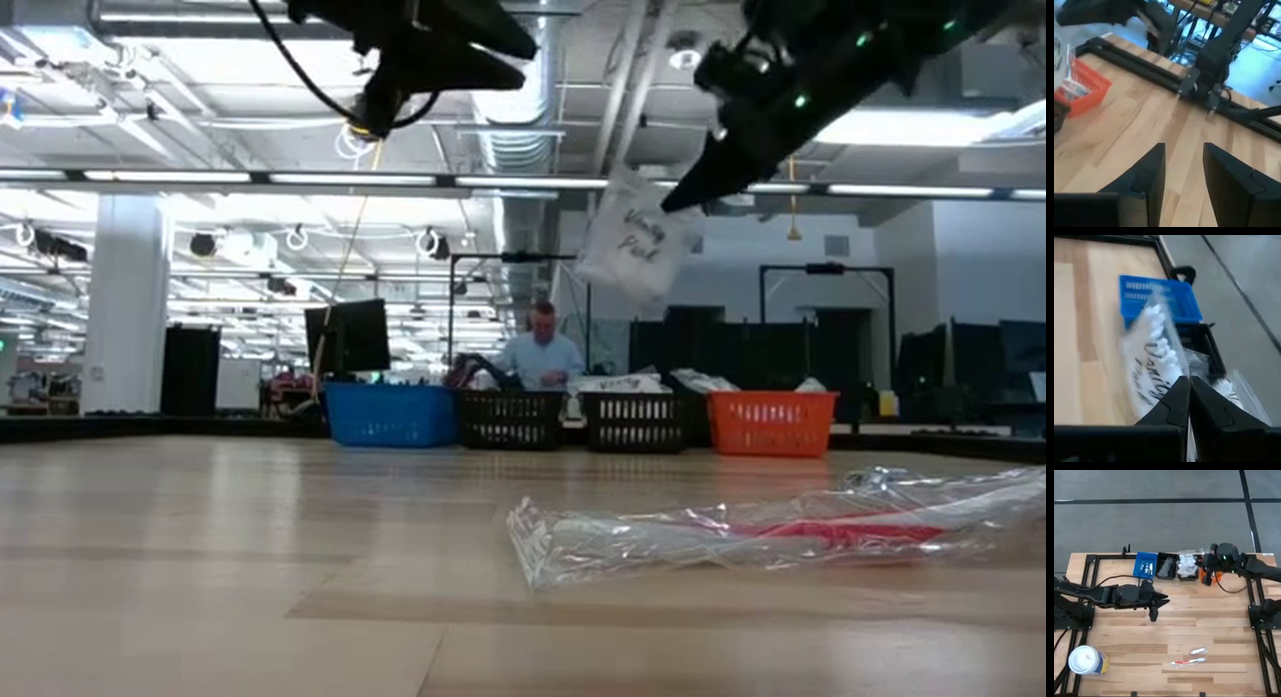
Prompt: depth check: the spot at pixel (1065, 362) vs the spot at pixel (1172, 291), which is farther
Response: the spot at pixel (1172, 291)

Prompt: depth check: the spot at pixel (1129, 254) vs the spot at pixel (1096, 375), which is farther
Response: the spot at pixel (1129, 254)

Prompt: depth check: the spot at pixel (1163, 248) vs the spot at pixel (1182, 252), which is farther
Response: the spot at pixel (1182, 252)

Prompt: What's the range from the camera to the spot at pixel (1080, 279)?
Response: 0.452 m

Prompt: Please give distance of the spot at pixel (1065, 362) from the spot at pixel (1182, 252).
Response: 2.404 m

